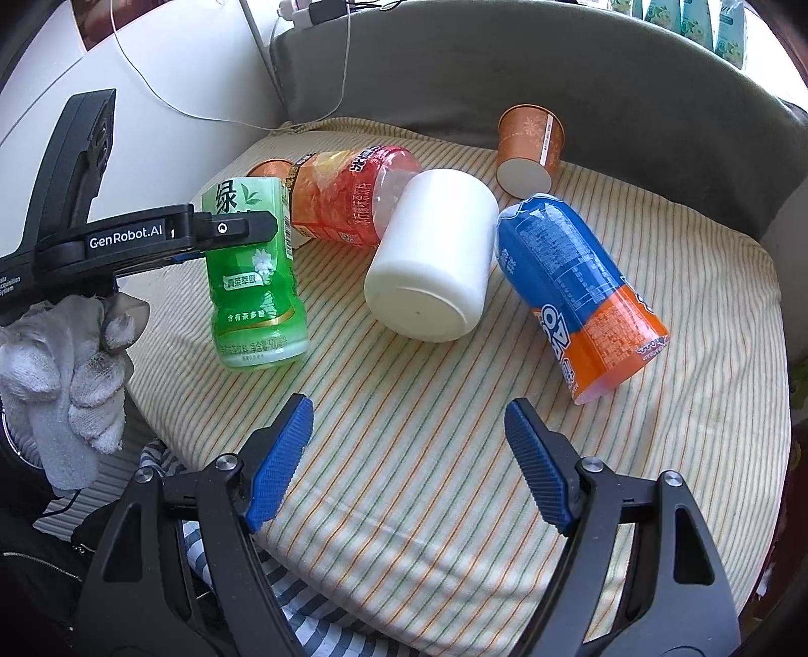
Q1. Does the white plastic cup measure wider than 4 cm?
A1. Yes.

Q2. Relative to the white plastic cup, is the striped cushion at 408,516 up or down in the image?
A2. down

